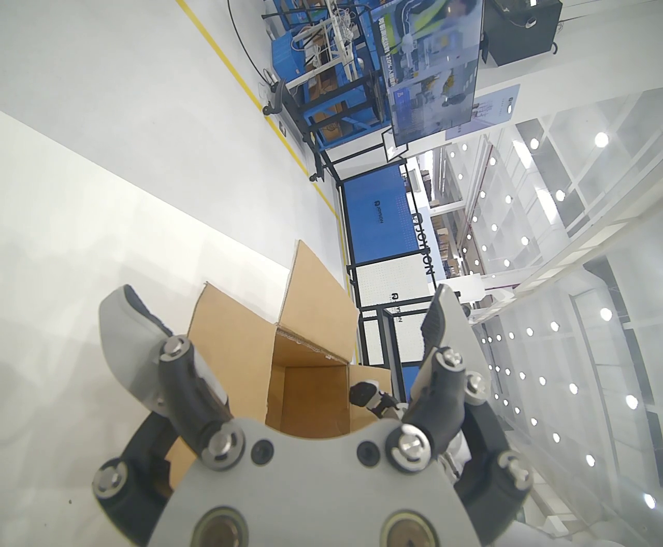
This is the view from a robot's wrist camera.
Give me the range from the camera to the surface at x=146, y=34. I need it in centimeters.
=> 111.5 cm
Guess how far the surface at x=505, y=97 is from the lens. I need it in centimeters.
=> 262.0 cm
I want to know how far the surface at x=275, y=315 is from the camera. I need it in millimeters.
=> 585 mm
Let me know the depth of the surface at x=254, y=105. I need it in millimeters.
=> 1998 mm
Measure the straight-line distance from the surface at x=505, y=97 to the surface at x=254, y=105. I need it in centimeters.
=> 279.1 cm
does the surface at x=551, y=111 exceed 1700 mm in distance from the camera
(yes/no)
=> Yes
